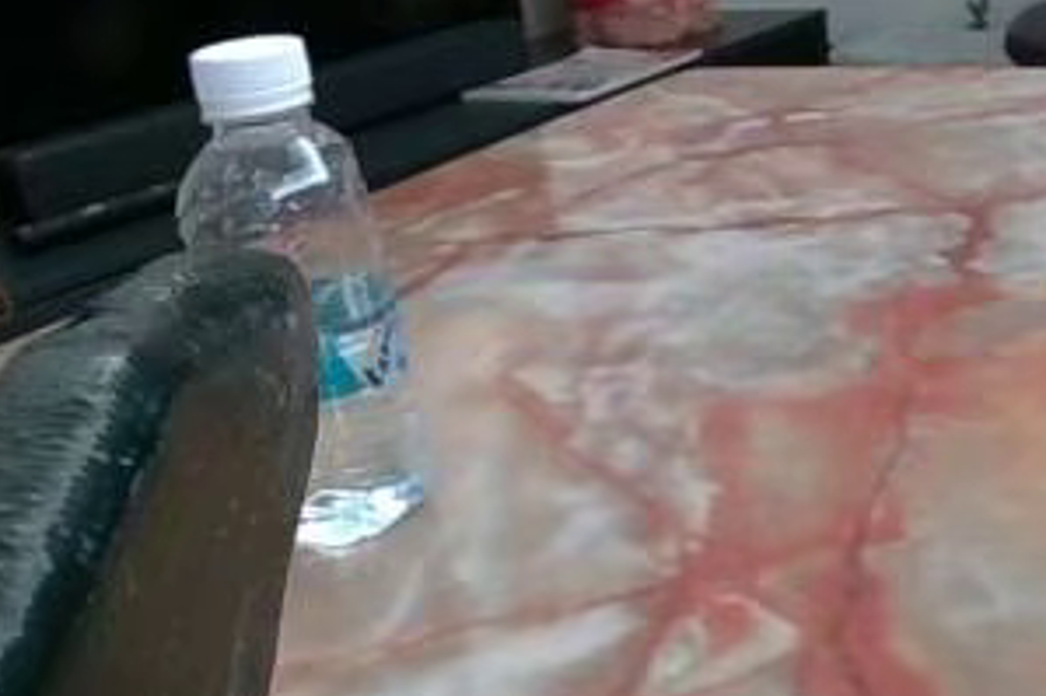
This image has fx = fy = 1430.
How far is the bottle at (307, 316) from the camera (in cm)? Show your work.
Actual size ≈ 13.7 cm
Edge pixels: (218, 48), (380, 533)
Size in the image = √((380 − 218)² + (533 − 48)²) = 511 px
Distance from the camera = focal length × actual size ÷ size in the image = 1430 × 13.7 ÷ 511 = 38.3 cm
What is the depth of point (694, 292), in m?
0.562
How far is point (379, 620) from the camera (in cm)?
36.3
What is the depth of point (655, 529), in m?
0.387
